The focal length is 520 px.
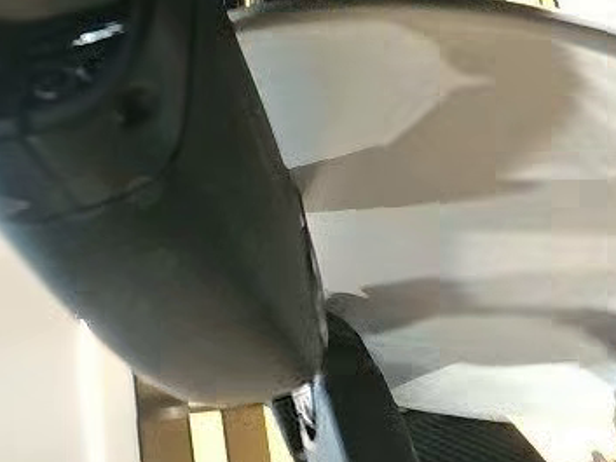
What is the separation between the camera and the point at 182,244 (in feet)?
0.206

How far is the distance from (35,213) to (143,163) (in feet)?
0.040

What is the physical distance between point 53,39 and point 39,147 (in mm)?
12

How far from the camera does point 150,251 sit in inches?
2.44

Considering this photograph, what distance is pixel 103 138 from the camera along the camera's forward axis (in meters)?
0.054

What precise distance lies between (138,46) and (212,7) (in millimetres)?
10

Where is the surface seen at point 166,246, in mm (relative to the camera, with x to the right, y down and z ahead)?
(-16, 2, 62)

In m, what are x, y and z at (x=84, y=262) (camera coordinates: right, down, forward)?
(-0.025, 0.003, 0.061)

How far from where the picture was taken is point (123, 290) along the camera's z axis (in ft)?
0.213

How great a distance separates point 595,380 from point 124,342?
0.495 feet

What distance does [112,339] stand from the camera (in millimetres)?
72

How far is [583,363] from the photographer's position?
16.1 centimetres

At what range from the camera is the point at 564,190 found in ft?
0.353

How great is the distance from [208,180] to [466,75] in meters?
0.049

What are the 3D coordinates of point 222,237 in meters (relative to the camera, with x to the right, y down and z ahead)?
(-0.010, 0.001, 0.065)

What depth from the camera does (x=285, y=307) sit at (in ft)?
0.254

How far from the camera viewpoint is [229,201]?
0.064m
